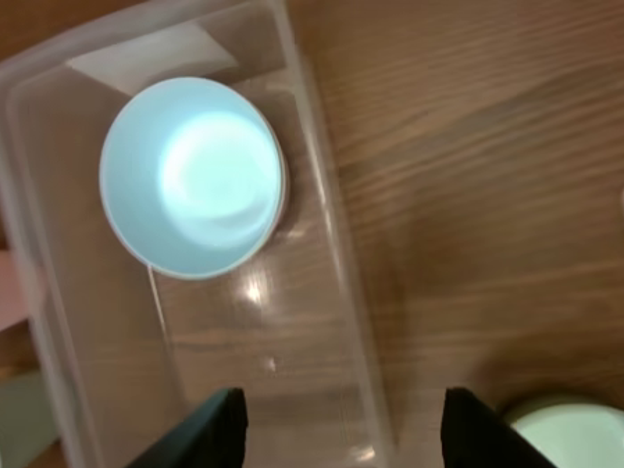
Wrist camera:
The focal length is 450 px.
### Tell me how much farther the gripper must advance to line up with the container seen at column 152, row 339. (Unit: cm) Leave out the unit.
21.1

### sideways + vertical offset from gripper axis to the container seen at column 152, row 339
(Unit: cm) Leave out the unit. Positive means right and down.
[-14.1, 13.5]

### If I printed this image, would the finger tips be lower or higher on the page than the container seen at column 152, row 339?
lower

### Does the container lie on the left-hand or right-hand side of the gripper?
left

